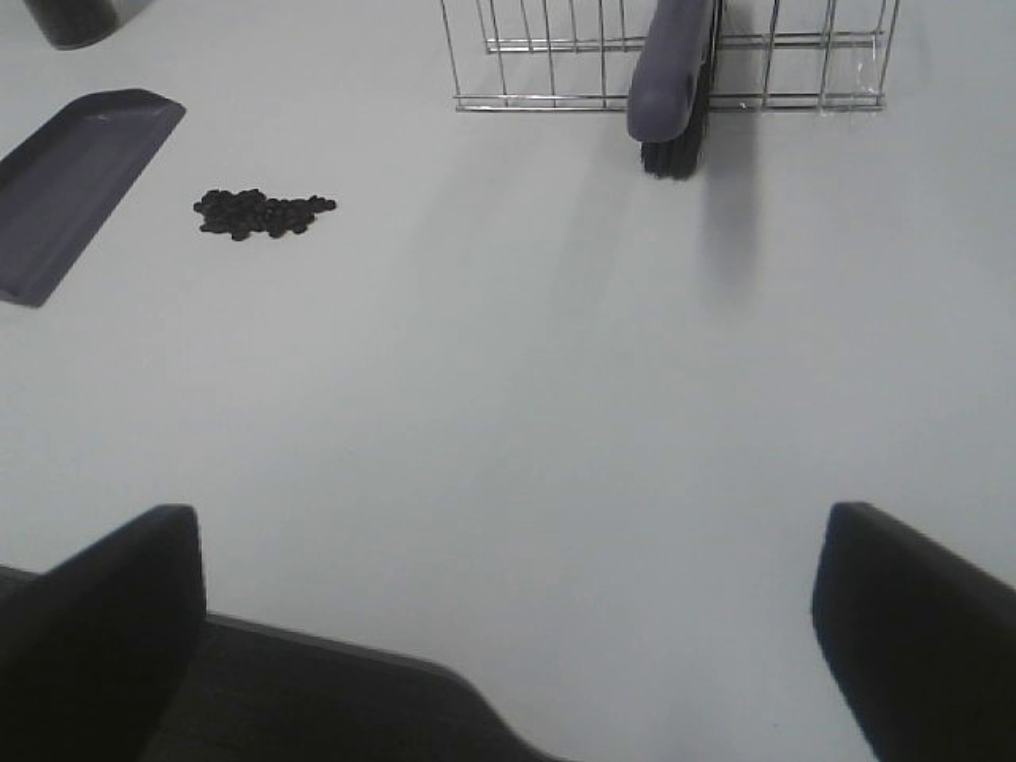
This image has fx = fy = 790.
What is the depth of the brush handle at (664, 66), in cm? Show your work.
Actual size ≈ 2.7 cm
Edges: (640, 60), (697, 75)
Size in pixels = √((697 - 640)² + (75 - 60)²) = 59 px
Depth = focal length × actual size / size in pixels = 790 × 2.7 / 59 = 36.2 cm
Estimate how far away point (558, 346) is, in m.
0.44
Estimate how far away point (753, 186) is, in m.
0.50
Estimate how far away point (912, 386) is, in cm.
39.3
